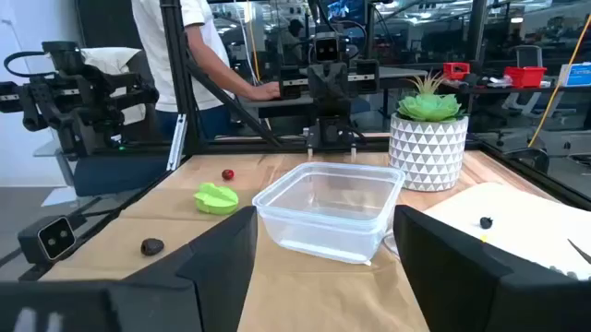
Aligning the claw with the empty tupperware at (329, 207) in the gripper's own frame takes 3 cm right and 18 cm down.
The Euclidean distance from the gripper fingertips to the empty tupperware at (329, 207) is 39 cm.
